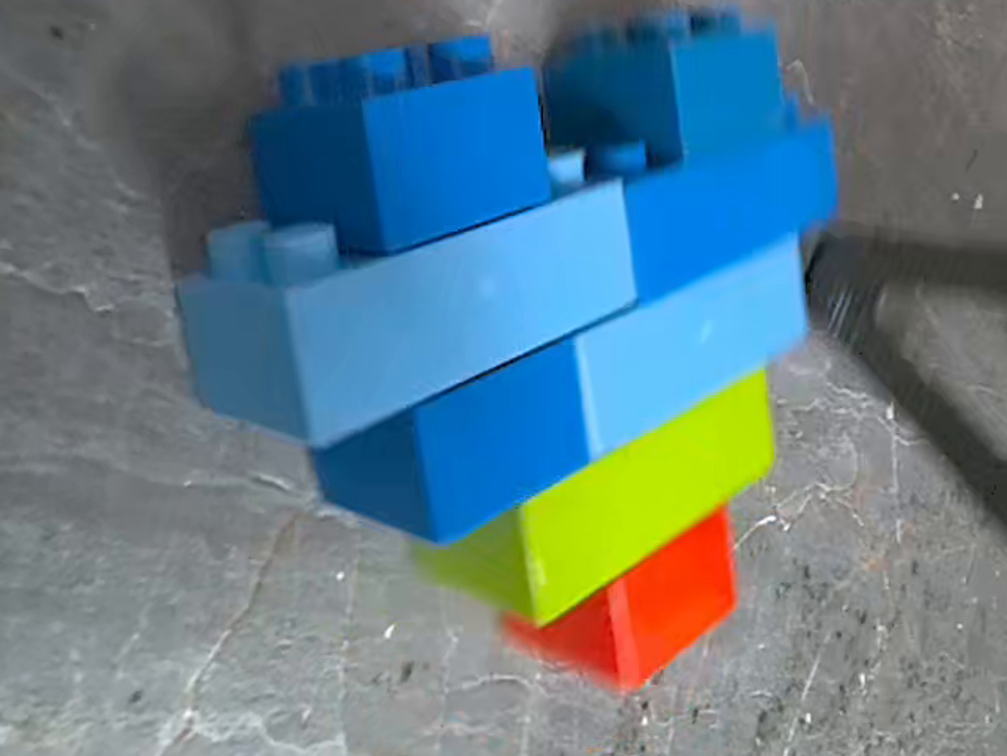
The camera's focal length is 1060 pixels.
### Is a rightward move in the image the correct choice for getting from the small blue square lego at 403,140 to the lime-green lego brick at 560,547?
yes

### If a tool sweeps the lime-green lego brick at 560,547 rightward in the camera image, does the lime-green lego brick at 560,547 get closer to the small blue square lego at 403,140?
no

